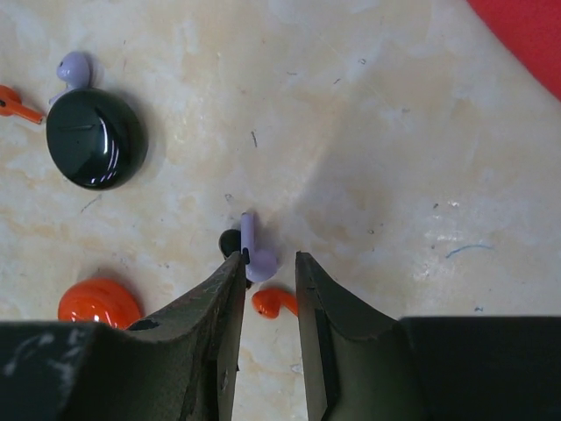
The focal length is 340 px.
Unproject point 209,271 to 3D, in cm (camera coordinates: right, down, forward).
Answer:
(-3.7, 3.0, 18.0)

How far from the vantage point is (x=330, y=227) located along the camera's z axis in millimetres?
157

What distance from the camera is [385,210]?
0.487 ft

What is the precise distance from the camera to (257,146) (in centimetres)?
15.8

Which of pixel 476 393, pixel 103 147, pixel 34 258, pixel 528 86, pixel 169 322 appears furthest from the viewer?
pixel 34 258

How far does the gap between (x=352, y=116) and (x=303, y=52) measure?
34 mm

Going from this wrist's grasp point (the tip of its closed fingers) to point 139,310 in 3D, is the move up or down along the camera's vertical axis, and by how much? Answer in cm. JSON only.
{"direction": "down", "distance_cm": 3.5}

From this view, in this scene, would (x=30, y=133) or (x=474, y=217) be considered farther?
(x=30, y=133)

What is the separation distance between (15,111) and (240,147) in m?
0.126

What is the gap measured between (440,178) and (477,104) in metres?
0.031

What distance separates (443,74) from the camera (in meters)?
0.131

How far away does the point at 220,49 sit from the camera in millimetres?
152

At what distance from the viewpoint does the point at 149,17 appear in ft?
0.517

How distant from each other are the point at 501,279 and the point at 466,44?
95mm

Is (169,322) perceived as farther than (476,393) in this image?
Yes

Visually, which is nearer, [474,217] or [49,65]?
[474,217]

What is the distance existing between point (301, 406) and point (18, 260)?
197 mm

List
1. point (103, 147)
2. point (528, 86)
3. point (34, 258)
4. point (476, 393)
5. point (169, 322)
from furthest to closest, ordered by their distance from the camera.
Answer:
1. point (34, 258)
2. point (103, 147)
3. point (528, 86)
4. point (169, 322)
5. point (476, 393)

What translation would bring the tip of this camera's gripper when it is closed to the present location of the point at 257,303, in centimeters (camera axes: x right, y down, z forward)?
(-0.8, 2.4, 1.9)

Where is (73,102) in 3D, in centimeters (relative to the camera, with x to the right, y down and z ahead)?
(-9.5, -5.1, 15.7)

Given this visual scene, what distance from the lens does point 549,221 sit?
0.132 metres

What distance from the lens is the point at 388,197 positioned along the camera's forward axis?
0.147m

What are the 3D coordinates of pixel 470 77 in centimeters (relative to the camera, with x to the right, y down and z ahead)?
(7.2, -5.1, 12.9)

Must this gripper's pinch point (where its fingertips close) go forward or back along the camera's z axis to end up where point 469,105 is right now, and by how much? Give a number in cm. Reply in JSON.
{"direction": "back", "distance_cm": 1.8}

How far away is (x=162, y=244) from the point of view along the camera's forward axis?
18.4cm

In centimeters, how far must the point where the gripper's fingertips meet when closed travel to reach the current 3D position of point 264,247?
2.0

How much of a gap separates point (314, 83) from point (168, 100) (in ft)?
0.232
